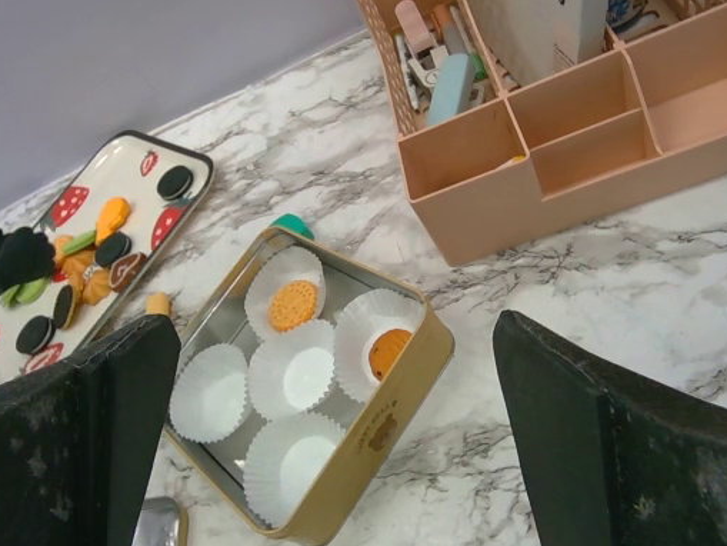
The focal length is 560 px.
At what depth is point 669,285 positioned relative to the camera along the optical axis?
0.366 metres

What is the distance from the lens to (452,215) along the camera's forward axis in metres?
0.393

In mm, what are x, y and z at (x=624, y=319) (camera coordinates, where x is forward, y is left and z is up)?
(367, -170, -30)

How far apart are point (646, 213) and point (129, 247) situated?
0.527m

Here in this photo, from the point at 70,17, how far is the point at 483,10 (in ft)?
1.531

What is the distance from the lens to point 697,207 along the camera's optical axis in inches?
15.12

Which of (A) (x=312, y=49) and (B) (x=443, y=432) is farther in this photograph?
(A) (x=312, y=49)

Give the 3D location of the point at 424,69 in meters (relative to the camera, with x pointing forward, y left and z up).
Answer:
(0.544, -0.060, 0.200)

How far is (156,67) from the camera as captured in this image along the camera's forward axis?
0.691 meters

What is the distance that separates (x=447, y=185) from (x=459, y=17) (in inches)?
9.15

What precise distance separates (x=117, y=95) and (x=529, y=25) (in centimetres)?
53.6

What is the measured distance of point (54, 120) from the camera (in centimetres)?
74.1

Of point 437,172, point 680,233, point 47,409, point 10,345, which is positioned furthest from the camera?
point 10,345

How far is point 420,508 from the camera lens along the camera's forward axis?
362mm

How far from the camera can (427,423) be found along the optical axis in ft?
1.275

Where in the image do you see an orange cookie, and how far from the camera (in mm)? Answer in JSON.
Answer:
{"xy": [293, 306], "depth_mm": 466}

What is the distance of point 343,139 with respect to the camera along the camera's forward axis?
0.580 metres

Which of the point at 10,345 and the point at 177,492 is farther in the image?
the point at 10,345
